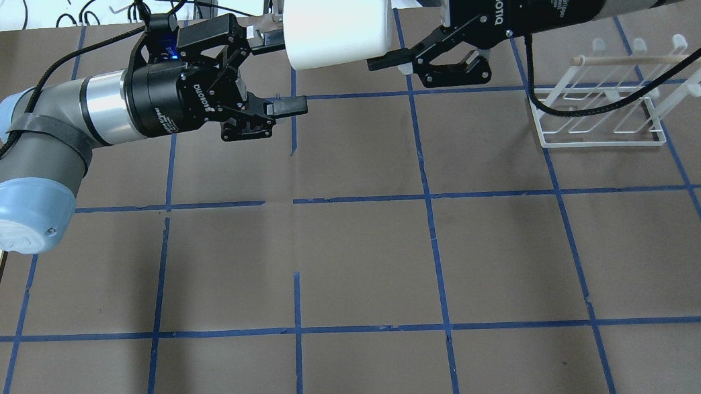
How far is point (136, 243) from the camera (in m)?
0.869
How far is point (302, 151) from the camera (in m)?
0.931
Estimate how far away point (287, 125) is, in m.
0.951
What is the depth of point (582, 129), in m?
0.908
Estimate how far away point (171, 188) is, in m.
0.910
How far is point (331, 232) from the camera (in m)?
0.855
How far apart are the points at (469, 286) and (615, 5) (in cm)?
53.0
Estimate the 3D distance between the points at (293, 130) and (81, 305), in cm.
51.3
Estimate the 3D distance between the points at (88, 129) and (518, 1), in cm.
41.1
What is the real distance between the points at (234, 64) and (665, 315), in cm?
80.6
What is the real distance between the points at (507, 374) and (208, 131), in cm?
69.3
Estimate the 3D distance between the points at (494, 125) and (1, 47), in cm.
110.8
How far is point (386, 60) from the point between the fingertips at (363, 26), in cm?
3.6
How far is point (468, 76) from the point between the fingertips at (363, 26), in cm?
10.3
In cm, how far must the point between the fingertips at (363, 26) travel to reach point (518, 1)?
12.2
